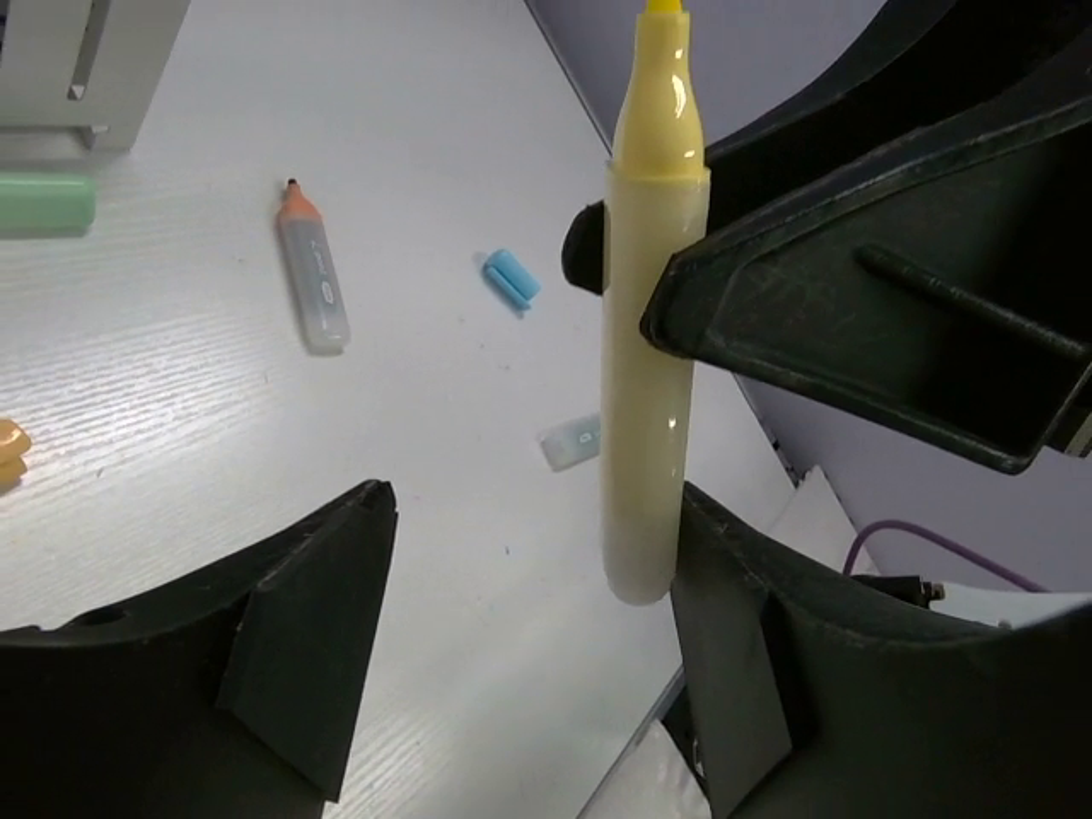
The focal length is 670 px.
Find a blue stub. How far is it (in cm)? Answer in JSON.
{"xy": [509, 280], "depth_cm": 47.0}
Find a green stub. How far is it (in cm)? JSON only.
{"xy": [43, 205], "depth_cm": 27.5}
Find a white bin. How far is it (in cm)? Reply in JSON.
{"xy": [77, 69], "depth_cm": 26.6}
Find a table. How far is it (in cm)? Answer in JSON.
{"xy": [205, 478], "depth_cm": 29.6}
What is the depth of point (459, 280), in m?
0.454
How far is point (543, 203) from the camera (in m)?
0.557
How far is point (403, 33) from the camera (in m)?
0.511
